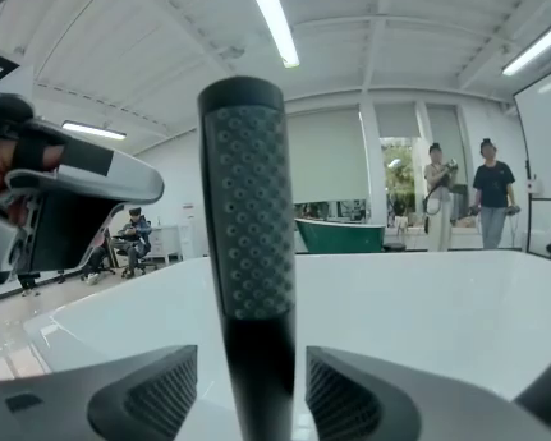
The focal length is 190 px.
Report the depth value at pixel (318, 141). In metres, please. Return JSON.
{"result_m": 3.111}
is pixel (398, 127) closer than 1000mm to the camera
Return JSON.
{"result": false}
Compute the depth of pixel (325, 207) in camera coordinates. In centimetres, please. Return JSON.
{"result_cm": 319.1}
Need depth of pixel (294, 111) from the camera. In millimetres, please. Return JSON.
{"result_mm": 3116}
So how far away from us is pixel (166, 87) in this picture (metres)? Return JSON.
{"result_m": 2.294}
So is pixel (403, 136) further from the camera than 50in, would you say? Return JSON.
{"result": true}
